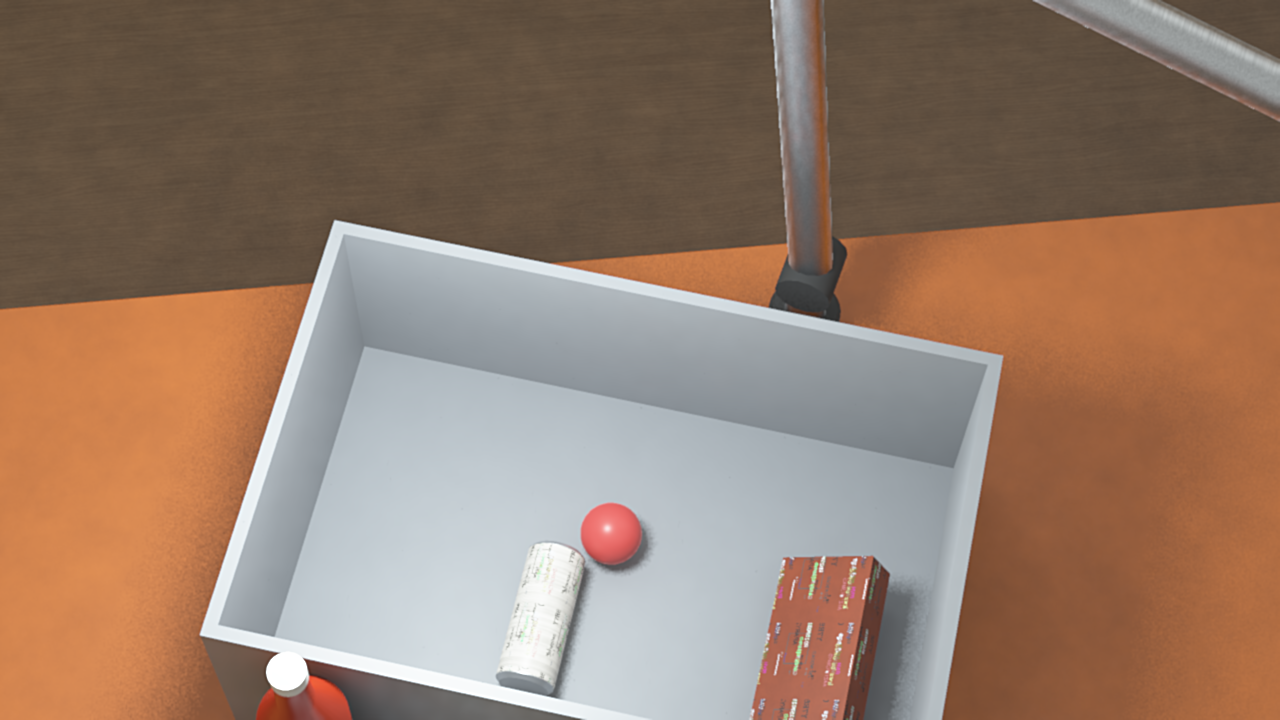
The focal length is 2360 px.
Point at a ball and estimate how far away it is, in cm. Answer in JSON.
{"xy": [611, 533], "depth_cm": 214.0}
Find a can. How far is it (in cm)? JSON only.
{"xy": [541, 618], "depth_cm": 210.3}
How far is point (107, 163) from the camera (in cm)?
310.3
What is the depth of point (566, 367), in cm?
222.7
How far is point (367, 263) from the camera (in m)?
2.129
